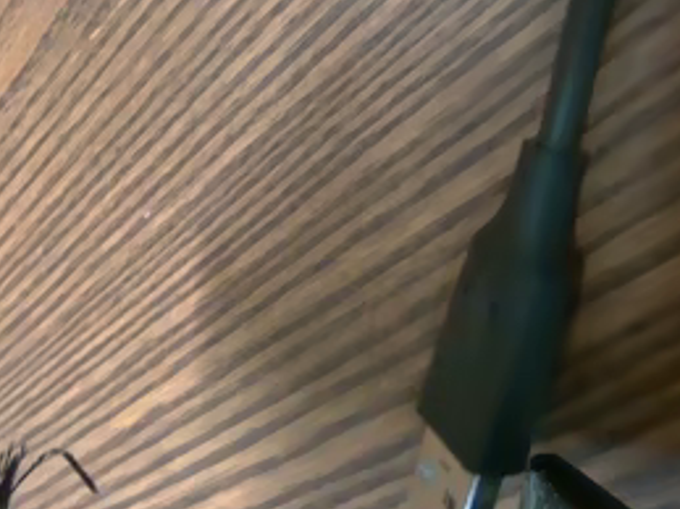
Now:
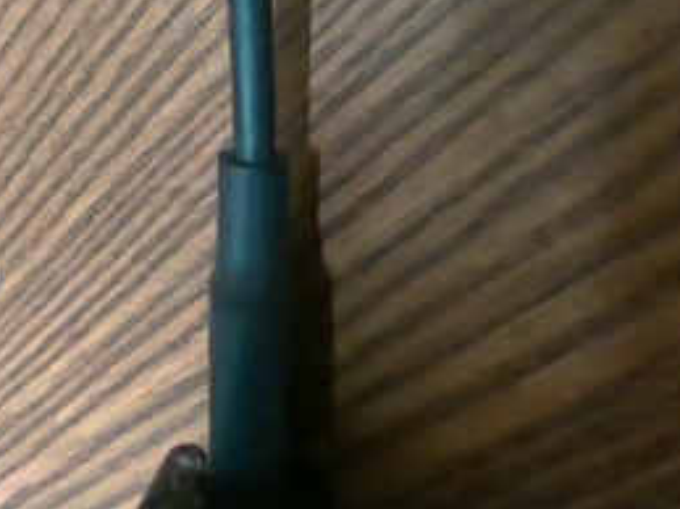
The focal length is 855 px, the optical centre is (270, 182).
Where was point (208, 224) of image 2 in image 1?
[358, 159]
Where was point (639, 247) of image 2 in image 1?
out of view
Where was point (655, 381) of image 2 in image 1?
out of view
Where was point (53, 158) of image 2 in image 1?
[214, 106]
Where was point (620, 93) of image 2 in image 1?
out of view
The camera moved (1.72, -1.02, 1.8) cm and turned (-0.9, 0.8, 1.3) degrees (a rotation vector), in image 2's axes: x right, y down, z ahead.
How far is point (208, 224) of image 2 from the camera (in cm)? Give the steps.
In image 1: (358, 159)
Lens distortion: small
With the camera's turn undone = (358, 159) rotated by (0.9, -0.8, -1.3) degrees = (345, 144)
Disparity in x = 345 − 208 = 137 px
Pixels from centre = 345 − 270 = 75 px
Depth = (focal length × move right − pixels from centre × move ahead) / disparity = (855 × 1.72 − 75 × 1.8) / 137 = (1470.6 − 135) / 137 = 1335.6 / 137 = 9.7 cm
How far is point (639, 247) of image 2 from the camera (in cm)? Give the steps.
In image 1: out of view, so can't triangulate
Estimated depth ≈ 7.1 cm
